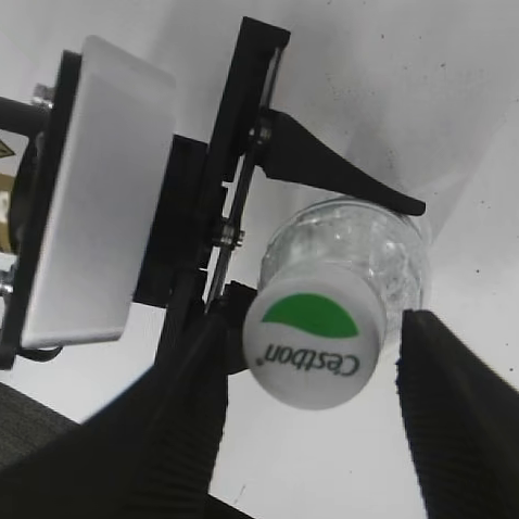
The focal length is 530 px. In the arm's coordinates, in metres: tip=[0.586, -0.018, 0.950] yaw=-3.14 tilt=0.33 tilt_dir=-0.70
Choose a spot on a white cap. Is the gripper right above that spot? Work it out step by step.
White cap: at (315, 334)
Spot straight below the gripper: (319, 343)
Offset right in the image ≈ -0.002 m
Offset up in the image ≈ 0.002 m
Image right, in the arm's axes = (cos(yaw), sin(yaw)) = (cos(-3.14), sin(-3.14)) = (-1.000, -0.002)
Image up, in the arm's axes = (-sin(yaw), cos(yaw)) = (0.002, -1.000)
Move = offset right × image right + offset up × image up = -0.002 × (-1.000, -0.002) + 0.002 × (0.002, -1.000) = (0.002, -0.002) m
New position = tip + move = (0.586, -0.018) + (0.002, -0.002) = (0.588, -0.020) m
Length of the move = √(0.002² + (-0.002)²) = 0.003 m
Lined up (within 0.02 m)? 0.003 < 0.02, so yes
